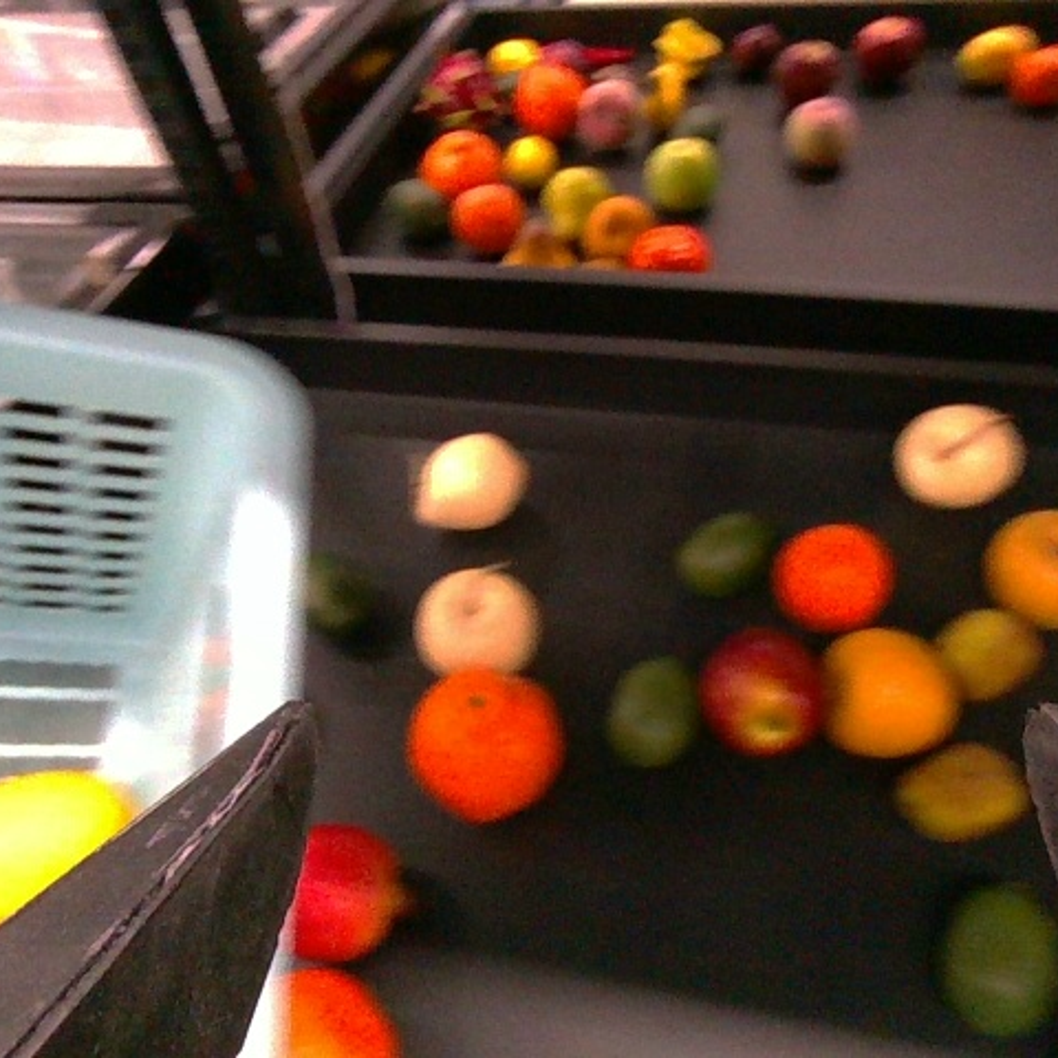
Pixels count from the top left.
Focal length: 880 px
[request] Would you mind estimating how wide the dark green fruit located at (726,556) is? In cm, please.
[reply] 5.9 cm
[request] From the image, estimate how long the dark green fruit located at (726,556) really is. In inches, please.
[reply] 3.3 in
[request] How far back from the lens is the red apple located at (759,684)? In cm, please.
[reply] 58.4 cm
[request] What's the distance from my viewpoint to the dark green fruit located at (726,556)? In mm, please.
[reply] 686 mm
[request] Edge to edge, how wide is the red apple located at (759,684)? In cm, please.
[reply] 8.3 cm
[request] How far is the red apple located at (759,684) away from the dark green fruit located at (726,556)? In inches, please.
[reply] 5.2 in
